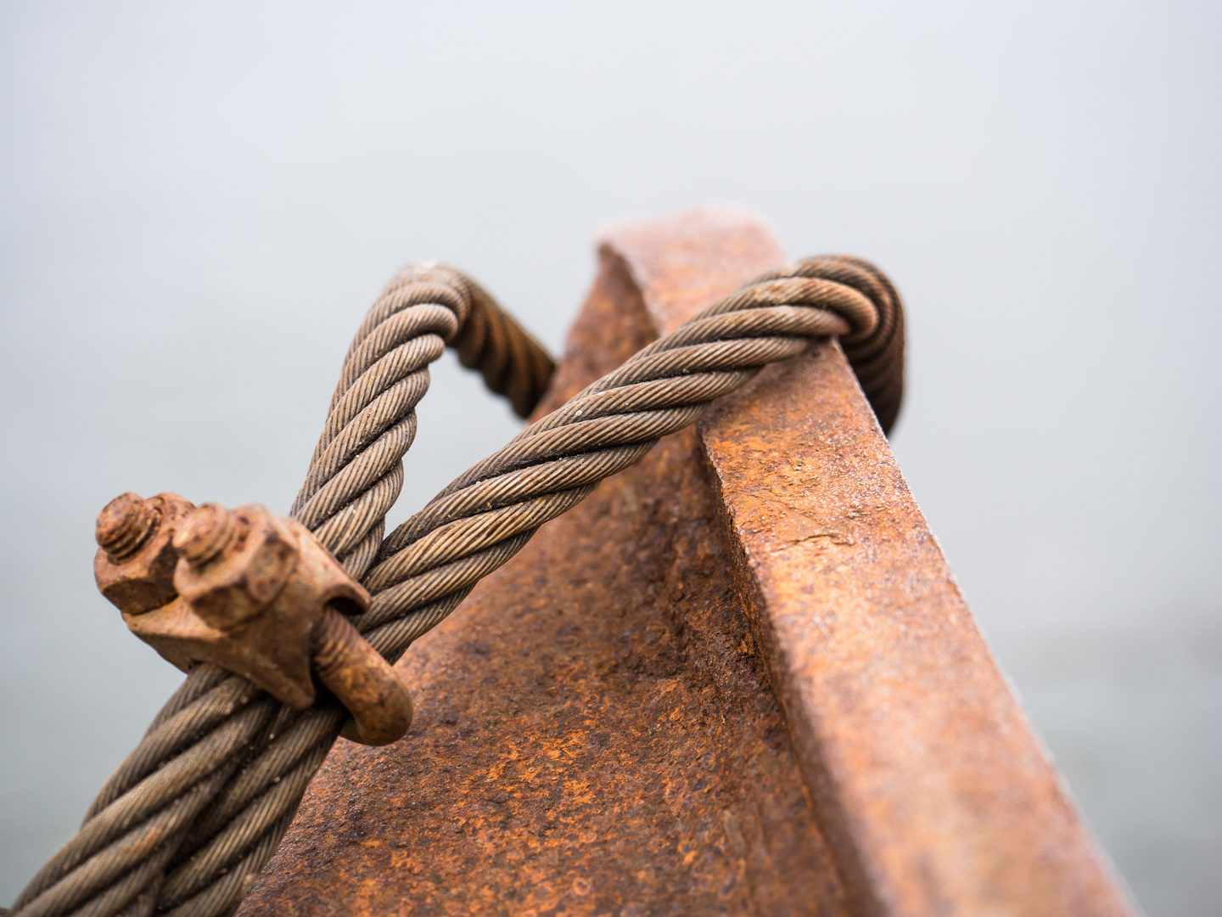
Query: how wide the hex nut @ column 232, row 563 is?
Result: Roughly 0.022 metres.
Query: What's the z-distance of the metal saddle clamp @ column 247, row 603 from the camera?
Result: Roughly 0.238 metres.
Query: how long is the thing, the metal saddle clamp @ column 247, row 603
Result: Roughly 0.071 metres.
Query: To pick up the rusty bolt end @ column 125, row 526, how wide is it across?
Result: Roughly 0.013 metres.
